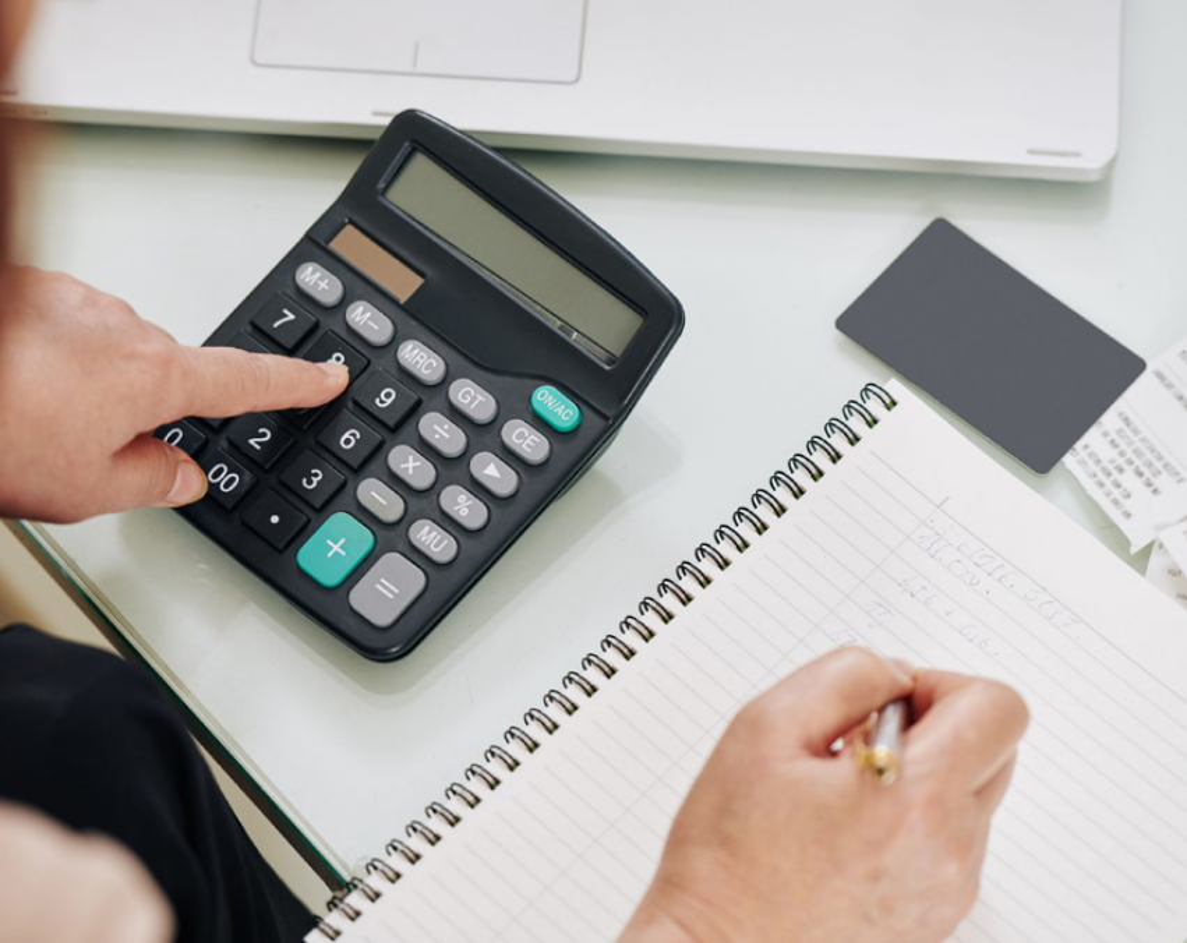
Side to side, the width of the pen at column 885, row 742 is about 0.4 in.
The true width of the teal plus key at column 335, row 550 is 0.7 in.
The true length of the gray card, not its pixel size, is 3.5 in.
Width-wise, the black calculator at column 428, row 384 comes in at 4.6 in.
